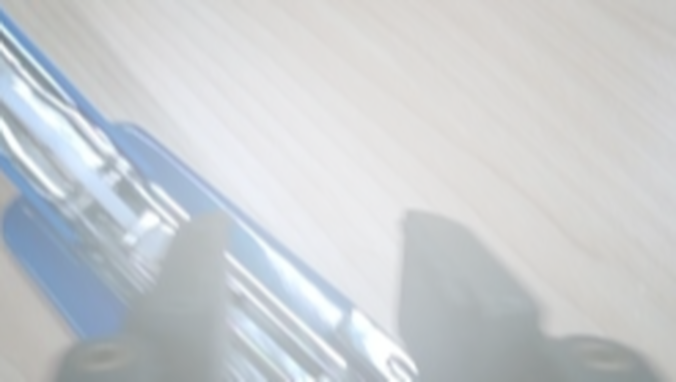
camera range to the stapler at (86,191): 13.2 cm
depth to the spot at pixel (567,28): 20.7 cm
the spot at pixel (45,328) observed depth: 14.6 cm
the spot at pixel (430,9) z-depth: 20.4 cm
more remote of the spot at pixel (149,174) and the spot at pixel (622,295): the spot at pixel (622,295)
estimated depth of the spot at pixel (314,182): 17.3 cm
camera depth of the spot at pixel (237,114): 17.9 cm
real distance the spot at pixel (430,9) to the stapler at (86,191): 12.8 cm
